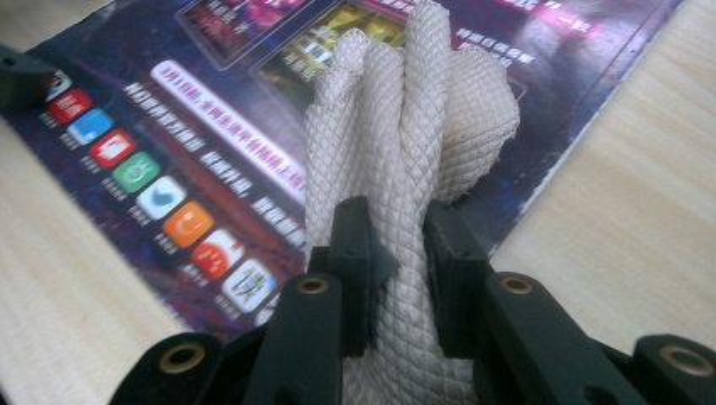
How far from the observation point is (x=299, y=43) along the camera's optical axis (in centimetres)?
15.0

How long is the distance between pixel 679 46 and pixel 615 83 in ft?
0.13

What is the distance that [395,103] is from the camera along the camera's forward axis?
0.09 m

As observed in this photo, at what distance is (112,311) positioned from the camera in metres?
0.12

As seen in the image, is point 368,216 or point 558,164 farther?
point 558,164

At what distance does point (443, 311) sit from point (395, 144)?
37mm

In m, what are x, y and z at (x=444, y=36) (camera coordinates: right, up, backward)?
(0.023, 0.043, -0.095)

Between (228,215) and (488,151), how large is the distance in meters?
0.08

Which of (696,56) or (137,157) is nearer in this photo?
(137,157)

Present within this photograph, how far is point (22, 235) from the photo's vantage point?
0.417 feet

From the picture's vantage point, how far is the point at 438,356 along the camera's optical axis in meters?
0.07

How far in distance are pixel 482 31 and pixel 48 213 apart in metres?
0.18

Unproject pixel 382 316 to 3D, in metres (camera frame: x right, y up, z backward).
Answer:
(0.005, -0.024, -0.076)

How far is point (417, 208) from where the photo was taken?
0.08 metres

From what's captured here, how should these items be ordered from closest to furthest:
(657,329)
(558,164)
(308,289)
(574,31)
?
(308,289)
(657,329)
(558,164)
(574,31)

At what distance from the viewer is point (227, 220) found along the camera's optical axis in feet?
0.39

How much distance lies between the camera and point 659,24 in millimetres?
159
